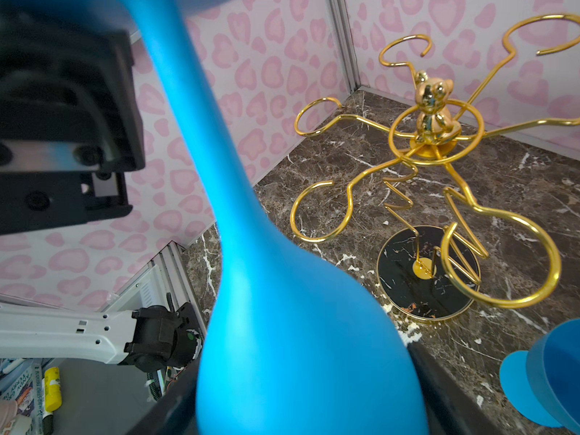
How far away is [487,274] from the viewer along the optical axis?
35.8cm

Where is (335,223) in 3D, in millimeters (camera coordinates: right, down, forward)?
(102, 13, 531)

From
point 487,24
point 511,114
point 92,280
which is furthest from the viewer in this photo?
point 92,280

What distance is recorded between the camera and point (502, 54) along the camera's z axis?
0.409 m

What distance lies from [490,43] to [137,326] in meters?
0.769

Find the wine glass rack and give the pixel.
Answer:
(432, 150)

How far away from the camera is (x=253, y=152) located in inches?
29.45

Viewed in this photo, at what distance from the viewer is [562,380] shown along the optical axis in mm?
230

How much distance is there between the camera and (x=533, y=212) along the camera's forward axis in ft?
1.213

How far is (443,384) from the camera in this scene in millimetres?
70

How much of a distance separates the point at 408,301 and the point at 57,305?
0.836 m

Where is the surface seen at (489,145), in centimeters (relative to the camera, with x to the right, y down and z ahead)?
(40.8, -13.8, 46.3)

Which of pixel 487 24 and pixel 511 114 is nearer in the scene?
pixel 487 24

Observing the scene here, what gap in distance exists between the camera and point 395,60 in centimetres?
60.8

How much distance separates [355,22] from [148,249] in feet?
2.670

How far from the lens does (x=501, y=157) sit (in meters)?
0.440

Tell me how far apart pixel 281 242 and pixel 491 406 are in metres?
0.067

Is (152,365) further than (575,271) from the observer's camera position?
Yes
